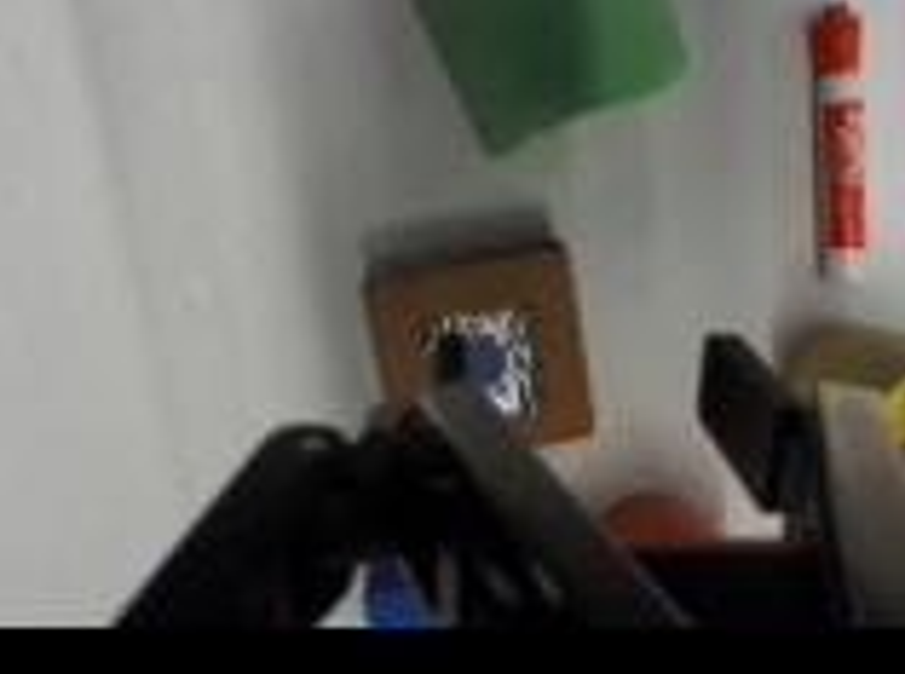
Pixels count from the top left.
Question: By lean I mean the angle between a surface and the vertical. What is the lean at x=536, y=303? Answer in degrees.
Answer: 87

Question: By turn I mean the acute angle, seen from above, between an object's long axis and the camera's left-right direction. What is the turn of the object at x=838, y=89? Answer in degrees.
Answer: 84

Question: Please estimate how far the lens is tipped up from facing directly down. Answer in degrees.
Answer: 16

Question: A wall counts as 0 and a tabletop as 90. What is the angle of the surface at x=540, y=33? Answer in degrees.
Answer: 66

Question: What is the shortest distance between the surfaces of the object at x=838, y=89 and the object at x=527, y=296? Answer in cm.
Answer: 12.5

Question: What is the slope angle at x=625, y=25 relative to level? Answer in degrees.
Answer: 15

